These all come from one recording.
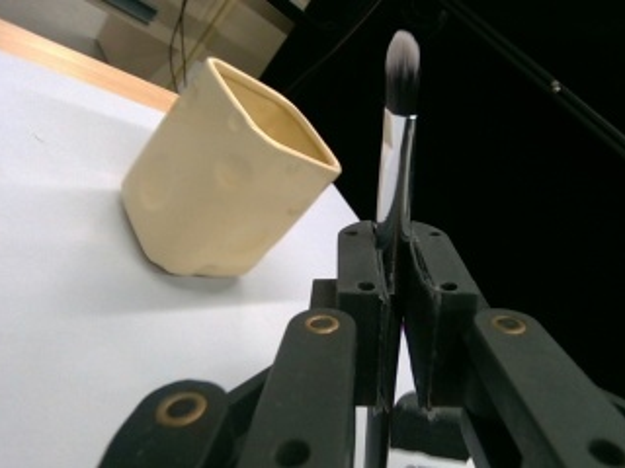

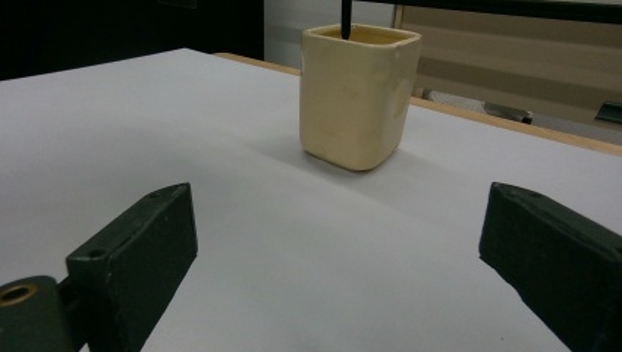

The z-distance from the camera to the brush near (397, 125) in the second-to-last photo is nine centimetres.
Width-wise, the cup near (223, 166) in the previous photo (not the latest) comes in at ten centimetres.
